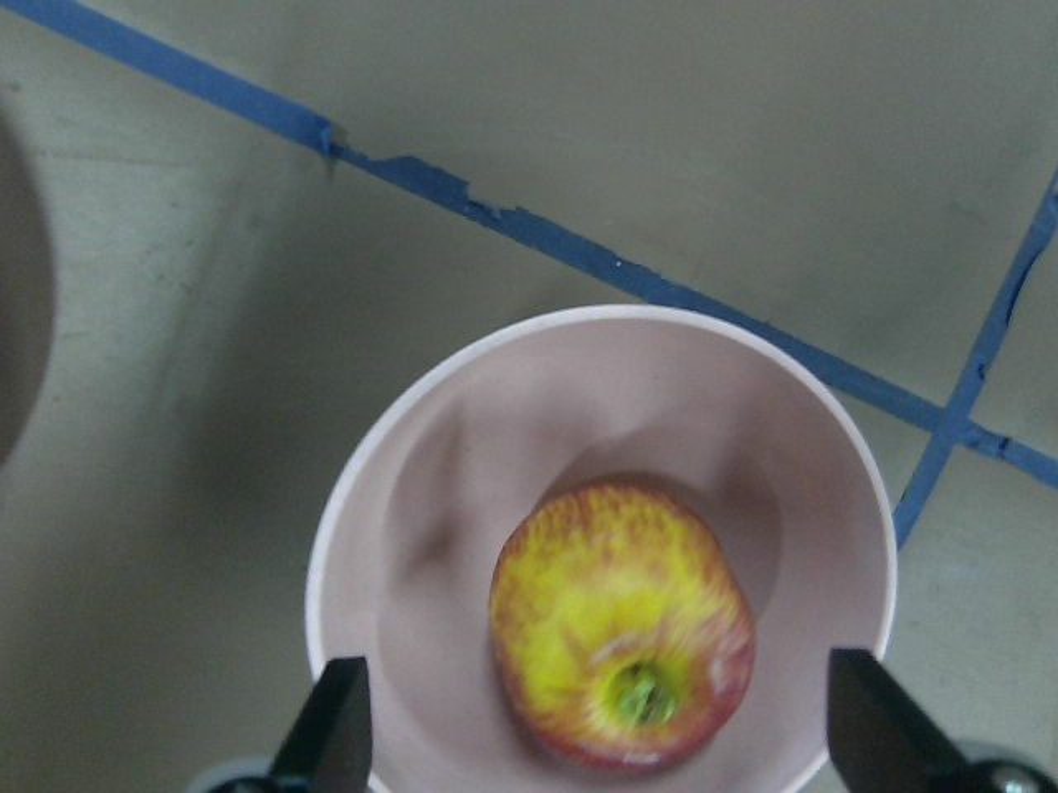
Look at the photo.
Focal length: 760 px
Where would the apple be in the camera's coordinate system (x right, y forward, z up)? Give x, y, z in metres.
(0.022, 0.195, -0.061)
